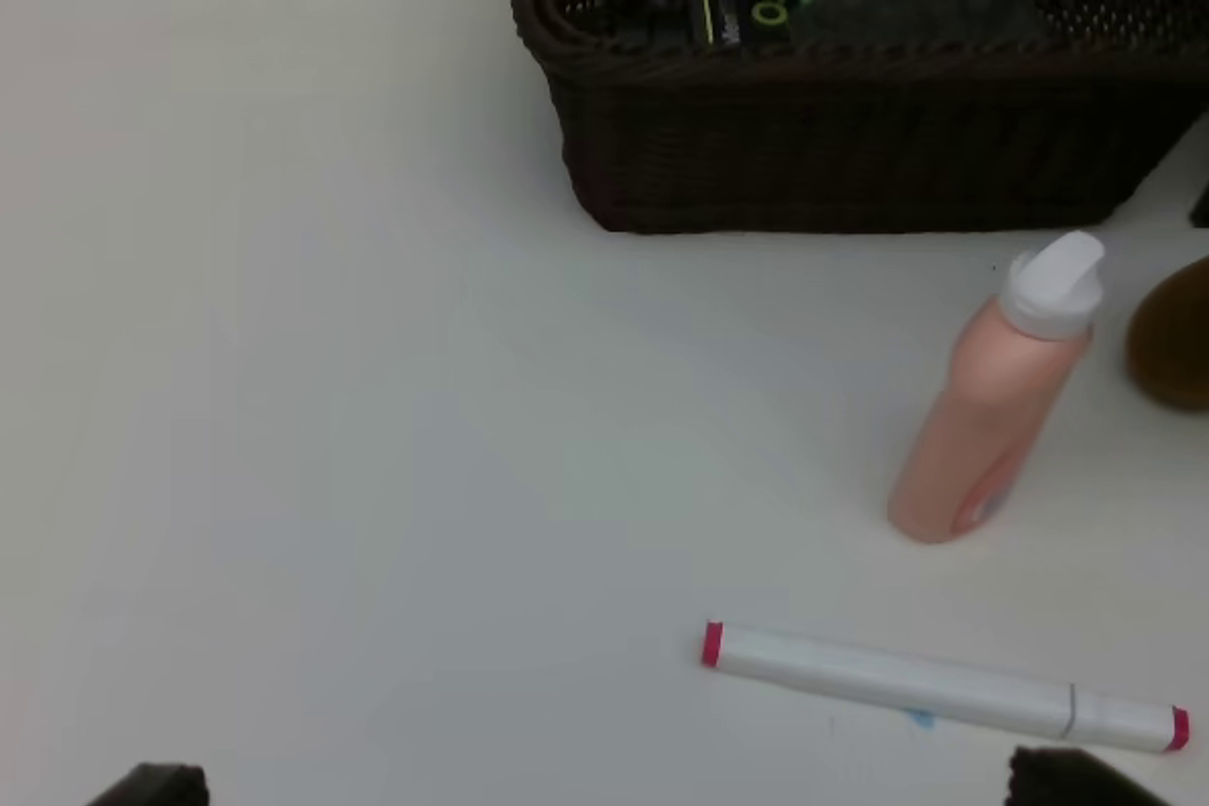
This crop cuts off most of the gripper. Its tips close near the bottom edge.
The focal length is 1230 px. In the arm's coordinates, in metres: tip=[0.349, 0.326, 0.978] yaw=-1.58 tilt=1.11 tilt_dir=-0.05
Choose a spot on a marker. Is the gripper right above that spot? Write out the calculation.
Marker: at (939, 686)
Going straight down, the gripper lands: below the picture
Gap right in the picture: about 0.138 m
Gap up in the picture: about 0.156 m
Picture right, in the arm's axes = (cos(yaw), sin(yaw)) = (cos(-1.58), sin(-1.58)) = (-0.009, -1.000)
Picture up, in the arm's axes = (-sin(yaw), cos(yaw)) = (1.000, -0.009)
Move = gap right * picture right + gap up * picture up = 0.138 * (-0.009, -1.000) + 0.156 * (1.000, -0.009) = (0.155, -0.139) m
Goal = tip + move = (0.349, 0.326) + (0.155, -0.139) = (0.504, 0.187) m
Distance to move = sqrt(0.155^2 + (-0.139)^2) = 0.208 m
Lined up (within 0.02 m)? 0.208 >= 0.02, so no
